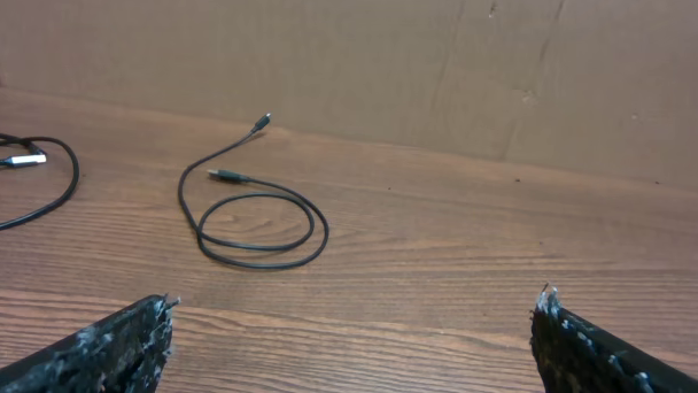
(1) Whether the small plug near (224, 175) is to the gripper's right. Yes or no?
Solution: no
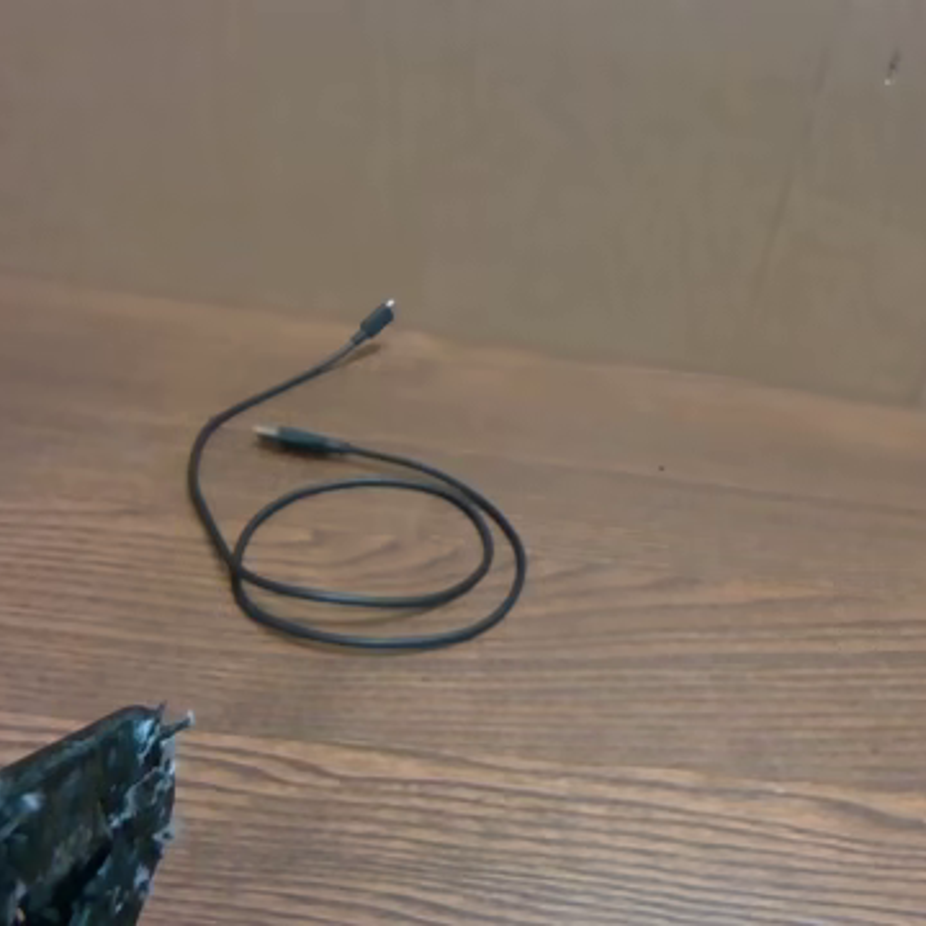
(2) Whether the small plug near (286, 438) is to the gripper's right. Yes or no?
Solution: no
